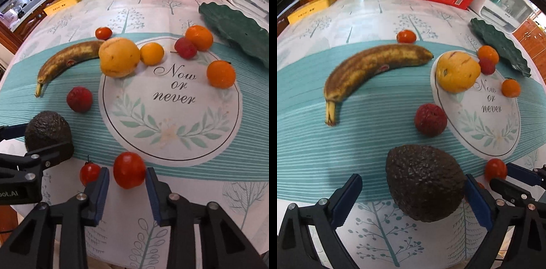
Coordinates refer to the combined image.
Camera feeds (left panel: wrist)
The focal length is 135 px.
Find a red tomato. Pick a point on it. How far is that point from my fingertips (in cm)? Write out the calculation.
Where the fingertips would meet: pixel (128, 173), depth ≈ 12.9 cm
Red tomato: pixel (129, 170), depth ≈ 12.1 cm
Ahead = object depth - fingertip depth = 12.1 - 12.9 = -0.8 cm
Right of the fingertips ≈ 0.1 cm
Down from the fingertips ≈ -0.5 cm
Straight-line distance = √(ahead² + right² + down²) = √((-0.8)² + 0.1² + (-0.5)²) = 0.9 cm
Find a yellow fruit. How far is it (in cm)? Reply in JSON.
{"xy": [119, 57], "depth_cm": 13.4}
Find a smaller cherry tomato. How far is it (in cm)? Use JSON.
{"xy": [89, 172], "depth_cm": 13.4}
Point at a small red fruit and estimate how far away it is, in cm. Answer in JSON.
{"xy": [185, 48], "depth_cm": 14.2}
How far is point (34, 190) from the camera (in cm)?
6.9
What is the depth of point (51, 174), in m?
0.167
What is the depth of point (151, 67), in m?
0.170
